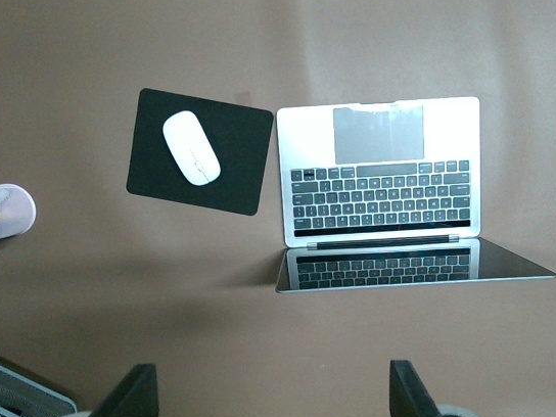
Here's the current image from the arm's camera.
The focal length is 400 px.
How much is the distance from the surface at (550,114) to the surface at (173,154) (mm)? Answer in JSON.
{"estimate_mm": 569}

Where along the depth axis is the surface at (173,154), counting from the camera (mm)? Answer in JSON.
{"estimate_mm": 599}

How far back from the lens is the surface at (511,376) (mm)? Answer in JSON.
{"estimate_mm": 613}

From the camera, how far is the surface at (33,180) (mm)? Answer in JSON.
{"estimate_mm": 640}

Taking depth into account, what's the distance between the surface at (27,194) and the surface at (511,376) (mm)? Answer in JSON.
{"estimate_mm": 829}

